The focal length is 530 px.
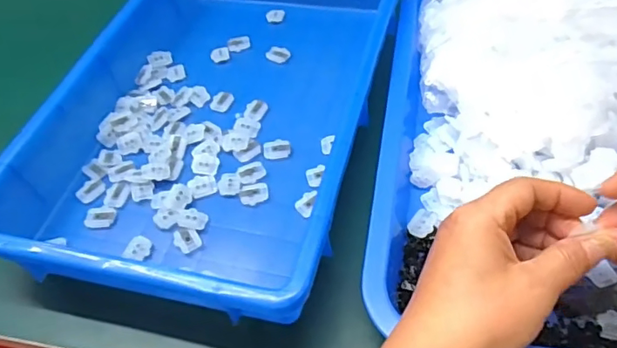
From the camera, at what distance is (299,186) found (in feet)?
1.373

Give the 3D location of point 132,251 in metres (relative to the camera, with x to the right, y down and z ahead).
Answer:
(-0.128, 0.056, 0.399)

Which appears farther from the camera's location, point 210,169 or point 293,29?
point 293,29

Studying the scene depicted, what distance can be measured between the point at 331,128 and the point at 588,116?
0.652 feet

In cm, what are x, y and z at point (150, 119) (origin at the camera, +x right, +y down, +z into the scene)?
(-14.0, -5.0, 48.2)

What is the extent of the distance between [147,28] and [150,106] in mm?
96

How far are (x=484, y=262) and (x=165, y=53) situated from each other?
39.2cm

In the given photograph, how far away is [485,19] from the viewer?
1.511ft

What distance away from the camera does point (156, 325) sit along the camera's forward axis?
0.373m

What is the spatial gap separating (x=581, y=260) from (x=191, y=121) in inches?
13.03

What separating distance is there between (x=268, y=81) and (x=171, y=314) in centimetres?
22.9

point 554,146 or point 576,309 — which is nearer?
point 576,309

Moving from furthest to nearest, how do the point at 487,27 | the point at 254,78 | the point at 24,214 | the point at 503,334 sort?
the point at 254,78 > the point at 487,27 > the point at 24,214 > the point at 503,334

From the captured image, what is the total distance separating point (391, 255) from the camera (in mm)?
350

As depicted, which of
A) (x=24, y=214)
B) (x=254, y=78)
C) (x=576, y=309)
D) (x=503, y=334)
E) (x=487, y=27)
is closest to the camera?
(x=503, y=334)

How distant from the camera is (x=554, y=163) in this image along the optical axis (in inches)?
14.43

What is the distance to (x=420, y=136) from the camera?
0.434 meters

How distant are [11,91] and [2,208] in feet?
1.000

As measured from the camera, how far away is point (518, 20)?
0.453 metres

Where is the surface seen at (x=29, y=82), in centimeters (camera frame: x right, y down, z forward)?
(-33.2, -11.0, 65.0)

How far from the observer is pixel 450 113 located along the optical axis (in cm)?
42.6

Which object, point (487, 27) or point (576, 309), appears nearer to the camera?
point (576, 309)

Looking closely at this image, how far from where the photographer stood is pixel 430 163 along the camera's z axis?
15.88 inches
